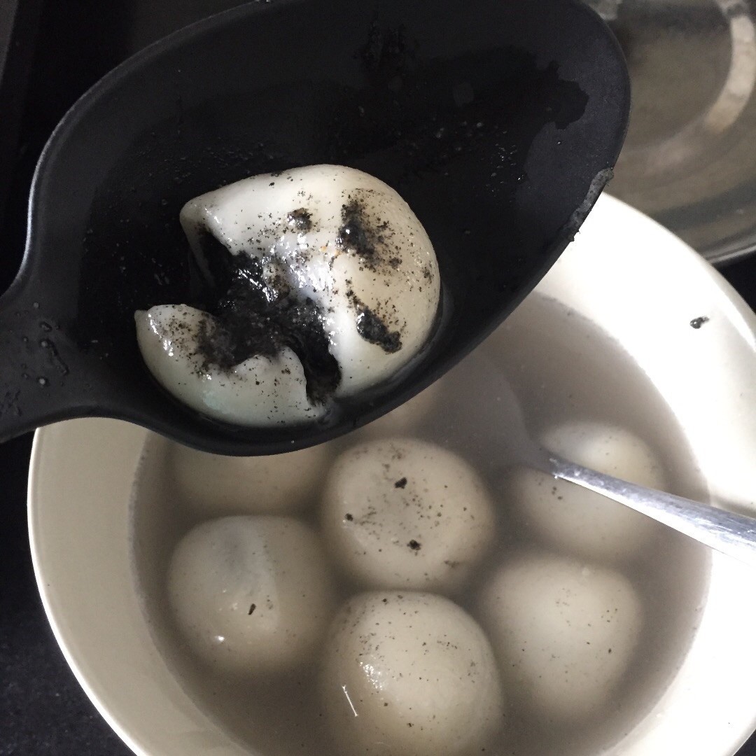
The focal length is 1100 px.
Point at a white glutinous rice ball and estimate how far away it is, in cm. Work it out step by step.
Location: (295, 296)
Edge pixels: (161, 383), (415, 217)
Apparent span = √((415 − 161)² + (383 − 217)²) = 303 px
Actual span ≈ 3.8 cm
Distance = focal length × actual span / apparent span = 1100 × 3.8 / 303 = 13.8 cm
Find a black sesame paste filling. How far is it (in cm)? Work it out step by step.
Location: (262, 321)
Edge pixels: (201, 244), (338, 385)
Apparent span = √((338 − 201)² + (385 − 244)²) = 197 px
Actual span ≈ 2.5 cm
Distance = focal length × actual span / apparent span = 1100 × 2.5 / 197 = 14.0 cm
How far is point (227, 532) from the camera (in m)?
0.16
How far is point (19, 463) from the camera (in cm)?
17.5
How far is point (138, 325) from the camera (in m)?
0.13
